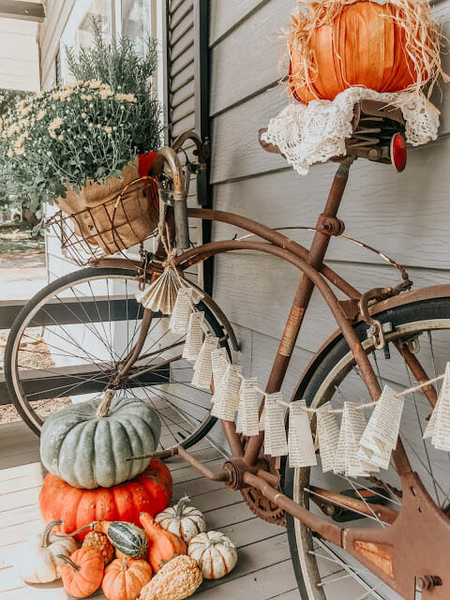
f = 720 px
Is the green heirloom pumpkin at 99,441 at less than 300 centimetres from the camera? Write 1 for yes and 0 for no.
1
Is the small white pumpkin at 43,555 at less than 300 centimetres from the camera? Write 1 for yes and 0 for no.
1
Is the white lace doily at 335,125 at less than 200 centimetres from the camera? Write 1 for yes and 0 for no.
1
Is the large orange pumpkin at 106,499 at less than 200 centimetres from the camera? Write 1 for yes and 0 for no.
1
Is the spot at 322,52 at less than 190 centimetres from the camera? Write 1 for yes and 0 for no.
1
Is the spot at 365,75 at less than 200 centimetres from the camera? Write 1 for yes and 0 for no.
1
